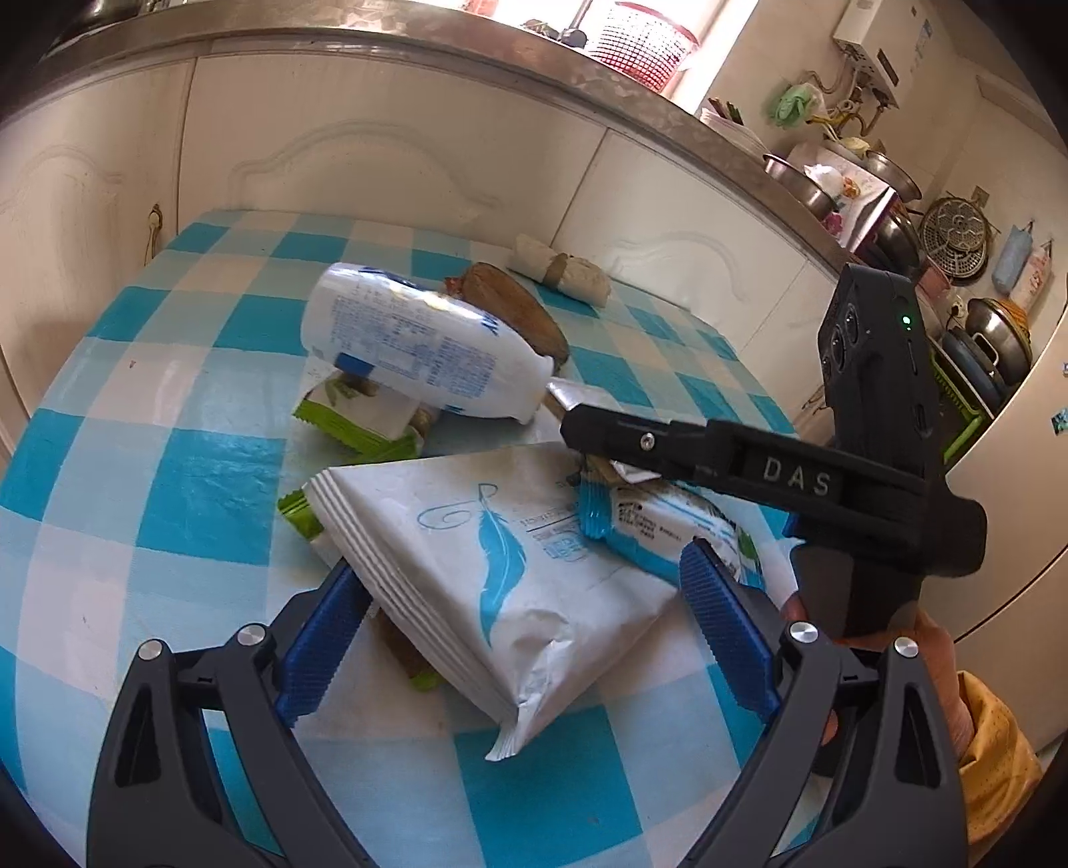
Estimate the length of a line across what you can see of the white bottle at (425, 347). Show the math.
Real size ~ 3.8 cm
Endpoints: (407, 394), (446, 296)
Size in the image = sqrt((446 - 407)**2 + (394 - 296)**2) = 105 px
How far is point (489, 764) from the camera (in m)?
0.096
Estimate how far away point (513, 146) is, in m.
0.312
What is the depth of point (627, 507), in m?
0.159
